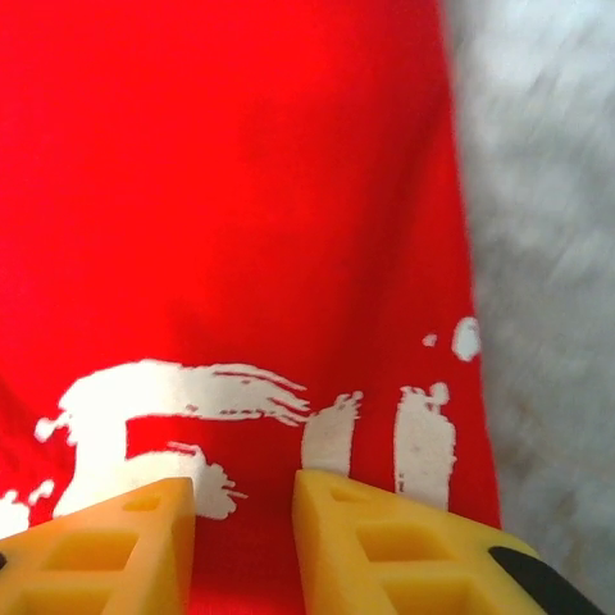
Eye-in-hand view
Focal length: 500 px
Lining up with the white lettering at [174, 410] — what's the left/right and up/down move for the gripper? I need it in m. Answer: 0.013 metres left / 0.013 metres up
What's the camera's distance to the white lettering at [174, 410]? I need it in m. Answer: ~0.096 metres
